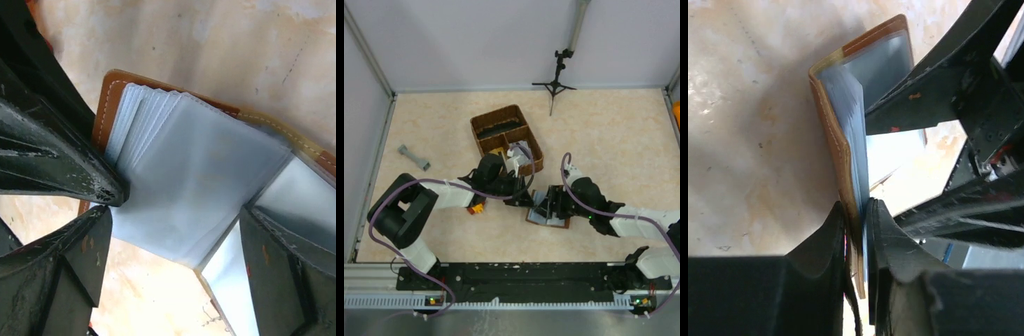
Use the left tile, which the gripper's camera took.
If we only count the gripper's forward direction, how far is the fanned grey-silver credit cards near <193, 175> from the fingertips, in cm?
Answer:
0.6
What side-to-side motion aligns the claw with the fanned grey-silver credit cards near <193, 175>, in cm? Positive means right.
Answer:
0.9
